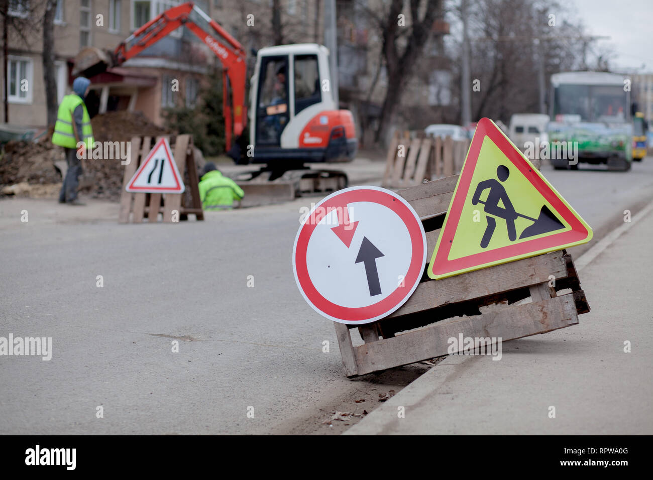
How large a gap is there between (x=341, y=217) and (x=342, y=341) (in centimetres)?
73

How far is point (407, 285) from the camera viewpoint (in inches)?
184

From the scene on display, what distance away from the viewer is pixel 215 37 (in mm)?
18219

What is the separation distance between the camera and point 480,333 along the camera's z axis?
185 inches

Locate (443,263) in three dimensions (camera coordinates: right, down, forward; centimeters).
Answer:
(68, 14, 470)

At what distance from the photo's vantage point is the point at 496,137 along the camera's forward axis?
16.0 ft

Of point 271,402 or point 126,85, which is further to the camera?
point 126,85

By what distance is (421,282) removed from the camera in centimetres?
473

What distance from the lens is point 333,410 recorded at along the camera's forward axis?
4.35 meters

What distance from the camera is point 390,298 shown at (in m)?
4.66

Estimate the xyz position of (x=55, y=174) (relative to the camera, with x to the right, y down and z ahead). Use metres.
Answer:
(-5.91, -1.42, 17.69)

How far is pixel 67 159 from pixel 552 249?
38.3ft

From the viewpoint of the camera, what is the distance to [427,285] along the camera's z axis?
15.4ft

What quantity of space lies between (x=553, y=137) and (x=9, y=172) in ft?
65.9

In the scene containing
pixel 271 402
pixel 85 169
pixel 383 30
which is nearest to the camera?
pixel 271 402

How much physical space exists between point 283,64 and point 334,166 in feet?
40.7

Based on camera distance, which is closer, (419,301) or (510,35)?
(419,301)

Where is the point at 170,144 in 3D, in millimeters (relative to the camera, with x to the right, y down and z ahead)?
(-2515, -1543, 13070)

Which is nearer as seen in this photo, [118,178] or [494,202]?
[494,202]

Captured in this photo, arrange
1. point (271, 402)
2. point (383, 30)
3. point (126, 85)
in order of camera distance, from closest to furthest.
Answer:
point (271, 402), point (126, 85), point (383, 30)

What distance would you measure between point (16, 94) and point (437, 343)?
29206 mm

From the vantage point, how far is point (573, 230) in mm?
4746

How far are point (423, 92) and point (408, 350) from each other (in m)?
67.8
